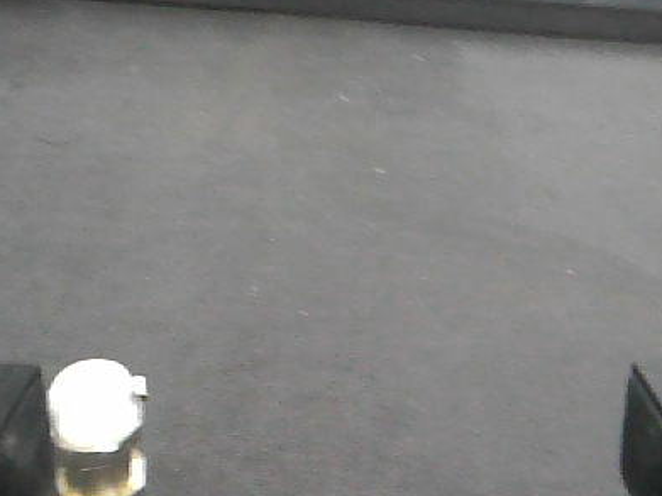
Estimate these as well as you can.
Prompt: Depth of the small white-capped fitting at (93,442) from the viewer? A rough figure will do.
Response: 38 cm

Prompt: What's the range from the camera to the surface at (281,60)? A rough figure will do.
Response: 81 cm

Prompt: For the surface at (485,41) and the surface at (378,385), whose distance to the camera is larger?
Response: The surface at (485,41)

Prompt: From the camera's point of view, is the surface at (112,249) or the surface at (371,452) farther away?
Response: The surface at (112,249)

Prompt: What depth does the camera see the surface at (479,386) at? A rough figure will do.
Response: 53 cm

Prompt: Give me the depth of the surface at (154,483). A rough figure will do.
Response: 45 cm

